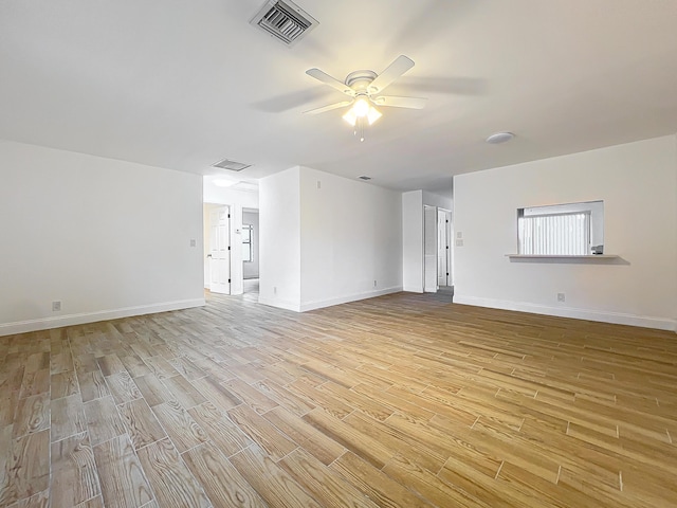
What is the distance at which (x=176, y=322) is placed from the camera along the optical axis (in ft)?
13.6

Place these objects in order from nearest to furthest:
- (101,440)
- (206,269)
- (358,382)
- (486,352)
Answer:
(101,440), (358,382), (486,352), (206,269)

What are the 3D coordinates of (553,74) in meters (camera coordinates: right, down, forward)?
(1.72, -1.43, 2.23)

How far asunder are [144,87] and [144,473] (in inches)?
109

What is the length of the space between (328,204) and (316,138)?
72.0 inches

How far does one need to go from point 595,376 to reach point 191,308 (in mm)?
5570

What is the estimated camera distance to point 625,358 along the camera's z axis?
267 centimetres

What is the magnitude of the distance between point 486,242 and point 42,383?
5.91m

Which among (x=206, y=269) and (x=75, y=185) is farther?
(x=206, y=269)

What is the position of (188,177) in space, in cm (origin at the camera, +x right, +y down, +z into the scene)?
(-276, -142, 516)

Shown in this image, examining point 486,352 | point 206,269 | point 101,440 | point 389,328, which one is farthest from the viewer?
point 206,269

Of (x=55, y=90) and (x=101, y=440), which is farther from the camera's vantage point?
(x=55, y=90)

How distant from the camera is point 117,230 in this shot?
4406mm

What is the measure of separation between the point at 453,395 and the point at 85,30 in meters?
3.42

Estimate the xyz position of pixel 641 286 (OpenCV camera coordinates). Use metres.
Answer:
(4.05, 0.43, 3.74)

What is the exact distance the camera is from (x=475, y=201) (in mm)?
5215

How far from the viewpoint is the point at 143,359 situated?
107 inches

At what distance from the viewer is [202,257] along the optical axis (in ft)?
17.4

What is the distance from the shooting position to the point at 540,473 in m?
1.30

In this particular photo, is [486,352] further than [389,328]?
No

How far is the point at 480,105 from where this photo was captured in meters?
2.71

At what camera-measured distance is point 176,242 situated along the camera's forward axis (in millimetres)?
5031

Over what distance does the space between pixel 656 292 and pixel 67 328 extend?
7.87 meters
